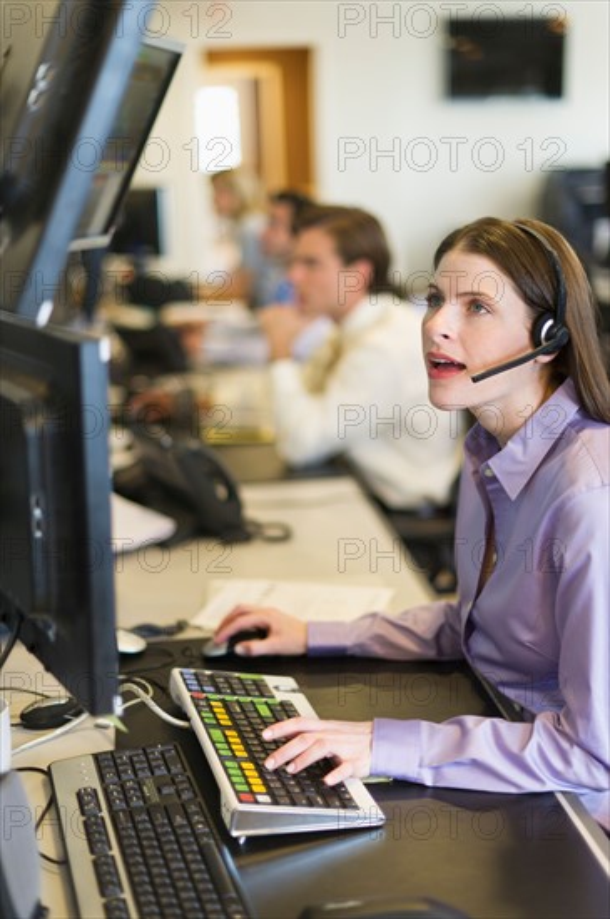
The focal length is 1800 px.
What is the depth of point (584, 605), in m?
2.401
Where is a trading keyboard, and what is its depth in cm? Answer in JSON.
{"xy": [246, 754], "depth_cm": 237.1}
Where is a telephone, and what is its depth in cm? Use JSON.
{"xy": [186, 485], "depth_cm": 351.4}
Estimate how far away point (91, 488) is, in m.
2.015
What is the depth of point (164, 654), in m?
2.822
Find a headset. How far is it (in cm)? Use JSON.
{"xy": [545, 321], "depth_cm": 258.3}
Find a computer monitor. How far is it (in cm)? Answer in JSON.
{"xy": [127, 142], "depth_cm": 300.5}
